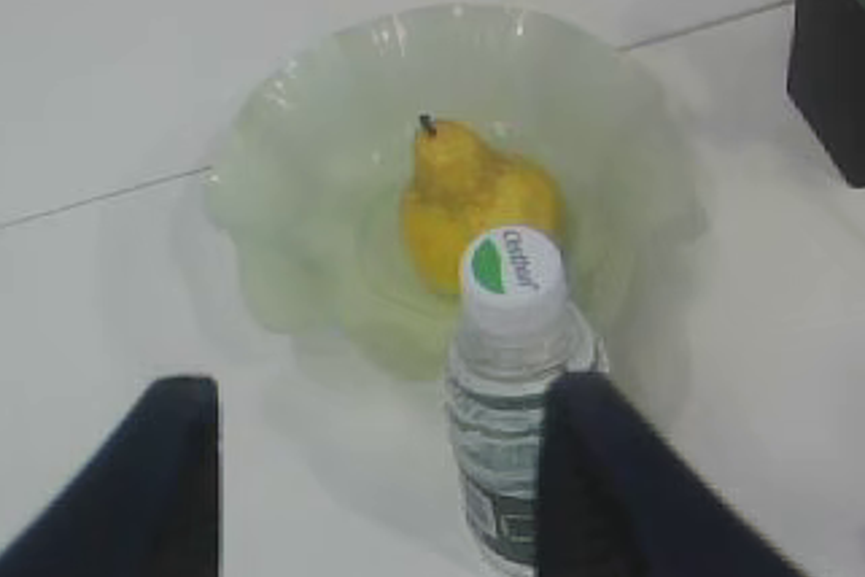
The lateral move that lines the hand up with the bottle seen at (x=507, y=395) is 1.8 inches to the right.
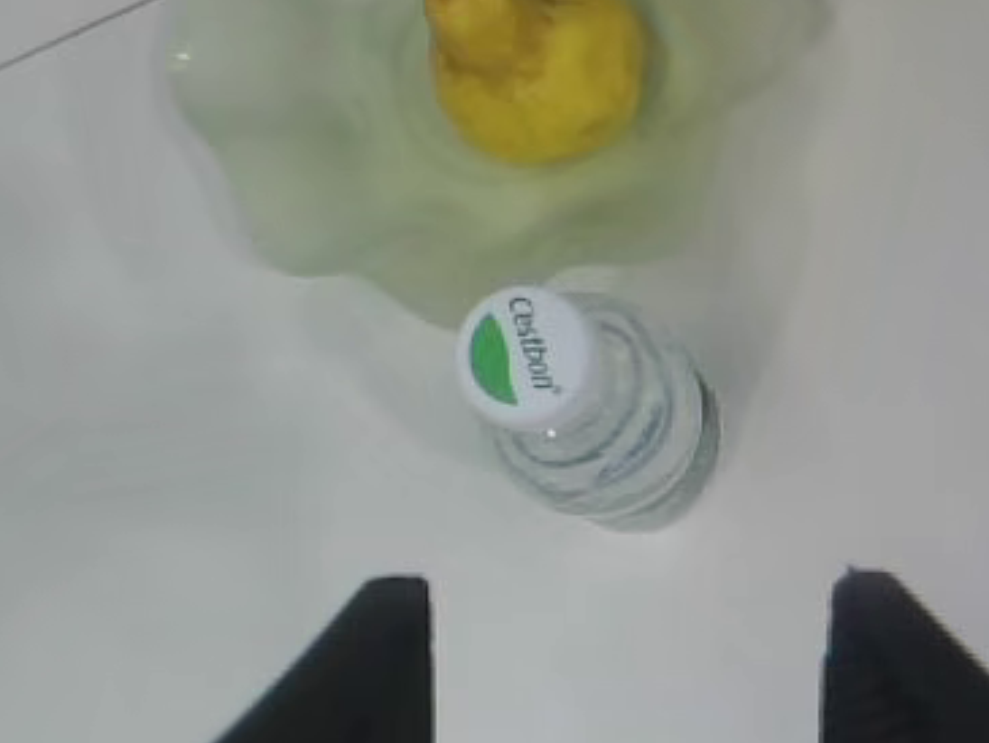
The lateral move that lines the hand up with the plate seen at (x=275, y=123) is 4.7 inches to the left.
